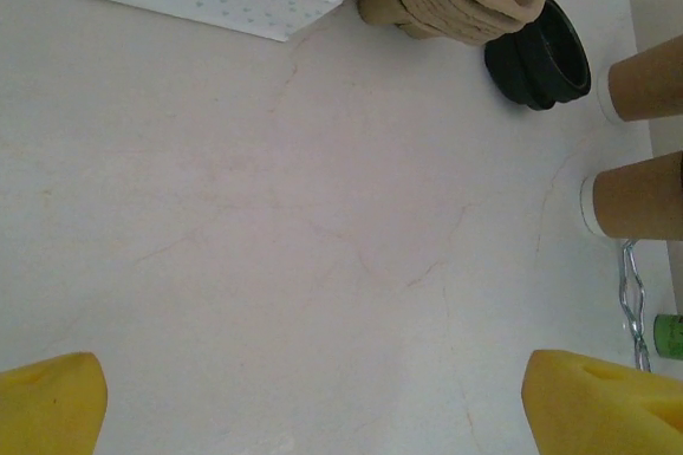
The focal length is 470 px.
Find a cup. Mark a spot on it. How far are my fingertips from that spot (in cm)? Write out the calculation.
Where the fingertips would meet: at (313, 375), depth ≈ 9.4 cm
Cup: at (629, 202), depth ≈ 41.7 cm
Forward = object depth - fingertip depth = 41.7 - 9.4 = 32.3 cm
Right of the fingertips ≈ 29.2 cm
Down from the fingertips ≈ -3.5 cm
Total distance = √(forward² + right² + down²) = √(32.3² + 29.2² + (-3.5)²) = 43.7 cm
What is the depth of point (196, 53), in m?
0.227
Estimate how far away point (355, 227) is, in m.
0.274
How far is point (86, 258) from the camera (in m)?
0.187
